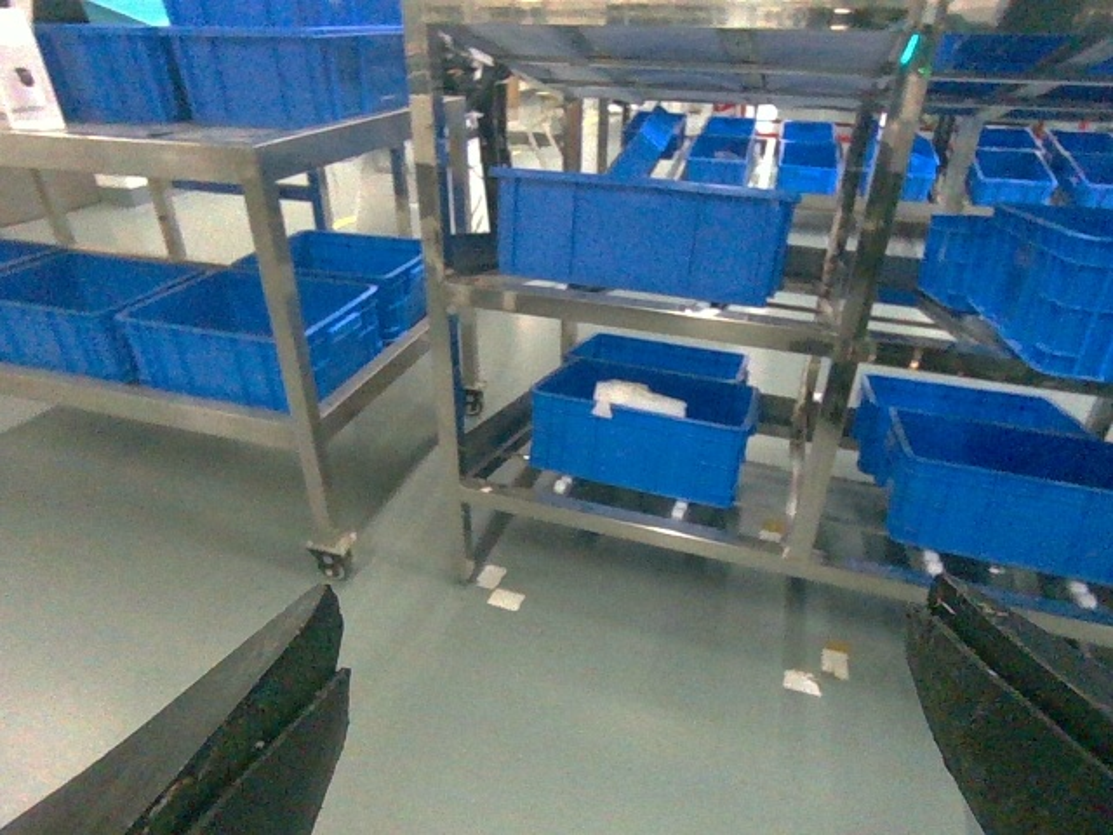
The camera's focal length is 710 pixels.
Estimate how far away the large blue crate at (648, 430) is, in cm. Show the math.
True span ≈ 40.3 cm
Endpoints: (533, 410), (744, 448)
Span in pixels = √((744 − 533)² + (448 − 410)²) = 214 px
Depth = focal length × true span / span in pixels = 710 × 40.3 / 214 = 133.7 cm
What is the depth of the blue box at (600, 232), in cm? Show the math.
True span ≈ 45.0 cm
Endpoints: (500, 223), (785, 250)
Span in pixels = √((785 − 500)² + (250 − 223)²) = 286 px
Depth = focal length × true span / span in pixels = 710 × 45.0 / 286 = 111.7 cm
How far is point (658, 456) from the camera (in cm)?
132.4
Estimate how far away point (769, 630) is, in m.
1.423
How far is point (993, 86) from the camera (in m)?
1.098
